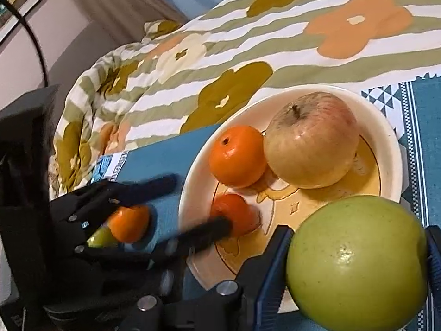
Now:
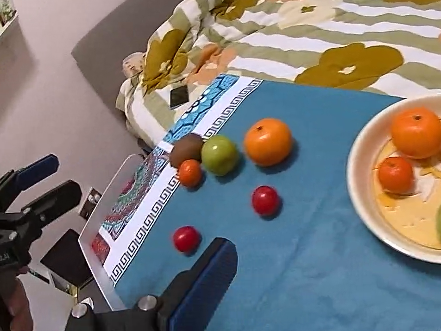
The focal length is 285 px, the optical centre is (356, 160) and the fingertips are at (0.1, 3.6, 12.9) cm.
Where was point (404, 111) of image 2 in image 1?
[218, 139]
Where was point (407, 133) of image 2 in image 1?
[219, 163]
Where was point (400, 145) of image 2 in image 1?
[222, 179]
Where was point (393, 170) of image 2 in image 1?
[219, 211]
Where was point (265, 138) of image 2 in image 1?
[121, 217]
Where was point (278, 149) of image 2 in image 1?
[135, 223]
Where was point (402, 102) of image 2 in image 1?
[223, 128]
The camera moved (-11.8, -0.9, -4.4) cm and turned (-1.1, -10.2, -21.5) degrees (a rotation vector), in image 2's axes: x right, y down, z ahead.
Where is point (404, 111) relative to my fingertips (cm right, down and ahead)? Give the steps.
In image 1: (218, 139)
Lens distortion: too large to triangulate
Estimated depth ≈ 29.8 cm
Right of the camera = (x - centre x) * depth / focal length = (404 - 356) * 29.8 / 285 = 5.0 cm
Down from the camera = (y - centre y) * depth / focal length = (111 - 160) * 29.8 / 285 = -5.1 cm
Offset = (right, down, depth) - fingertips = (5.0, -5.1, 29.8) - (0.1, 3.6, 12.9) = (4.9, -8.7, 16.9) cm
Would closing now pinch that exact spot? no
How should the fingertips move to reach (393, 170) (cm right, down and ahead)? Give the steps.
In image 1: (219, 211)
Lens distortion: too large to triangulate
Estimated depth ≈ 26.9 cm
Right of the camera = (x - centre x) * depth / focal length = (393 - 356) * 26.9 / 285 = 3.5 cm
Down from the camera = (y - centre y) * depth / focal length = (170 - 160) * 26.9 / 285 = 0.9 cm
Offset = (right, down, depth) - fingertips = (3.5, 0.9, 26.9) - (0.1, 3.6, 12.9) = (3.4, -2.7, 14.0) cm
Would closing now pinch that exact spot? no
